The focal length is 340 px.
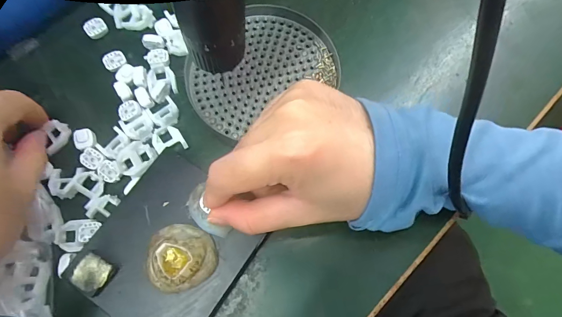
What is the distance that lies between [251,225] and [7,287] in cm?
16.3

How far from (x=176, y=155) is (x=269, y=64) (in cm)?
10.1

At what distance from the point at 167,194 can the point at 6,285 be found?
112mm

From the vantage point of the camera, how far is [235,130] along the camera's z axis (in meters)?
0.255

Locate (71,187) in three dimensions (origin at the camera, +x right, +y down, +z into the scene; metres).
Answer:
(-0.148, 0.020, 0.240)

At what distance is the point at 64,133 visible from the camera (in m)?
0.258

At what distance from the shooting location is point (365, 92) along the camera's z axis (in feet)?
0.892

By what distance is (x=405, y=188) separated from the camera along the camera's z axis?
0.183 meters

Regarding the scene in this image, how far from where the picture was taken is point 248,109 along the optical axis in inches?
10.22

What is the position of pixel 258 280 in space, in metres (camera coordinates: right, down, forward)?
(-0.015, 0.084, 0.236)

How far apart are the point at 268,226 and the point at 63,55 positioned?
224 millimetres

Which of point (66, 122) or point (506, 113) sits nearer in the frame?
point (66, 122)

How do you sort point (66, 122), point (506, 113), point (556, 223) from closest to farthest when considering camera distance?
1. point (556, 223)
2. point (66, 122)
3. point (506, 113)

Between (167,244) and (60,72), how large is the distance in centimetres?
17.8

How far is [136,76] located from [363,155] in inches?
7.47

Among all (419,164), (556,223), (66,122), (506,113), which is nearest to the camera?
(419,164)

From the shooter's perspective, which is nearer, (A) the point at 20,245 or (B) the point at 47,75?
(A) the point at 20,245

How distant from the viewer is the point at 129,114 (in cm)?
26.1

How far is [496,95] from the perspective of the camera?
0.337 m

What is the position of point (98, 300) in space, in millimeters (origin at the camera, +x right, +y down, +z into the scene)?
(-113, 88, 213)

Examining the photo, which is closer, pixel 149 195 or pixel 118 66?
pixel 149 195

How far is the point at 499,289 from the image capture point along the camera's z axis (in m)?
1.006

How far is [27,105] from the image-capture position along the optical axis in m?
0.223
